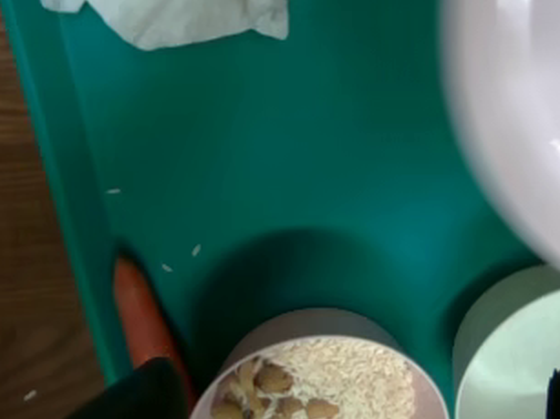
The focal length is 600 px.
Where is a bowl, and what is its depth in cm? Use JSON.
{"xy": [542, 325], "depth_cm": 30.0}
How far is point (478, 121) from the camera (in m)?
0.13
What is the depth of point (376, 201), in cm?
28.3
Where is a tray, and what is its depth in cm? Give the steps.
Position in the image: (250, 152)
Edge pixels: (42, 157), (438, 84)
Span in pixels = sqrt((438 - 42)**2 + (157 - 84)**2) = 403 px
Real span ~ 17.3 cm
Distance from the camera = focal length * real span / span in pixels = 600 * 17.3 / 403 = 25.8 cm
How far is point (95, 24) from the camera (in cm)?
24.5
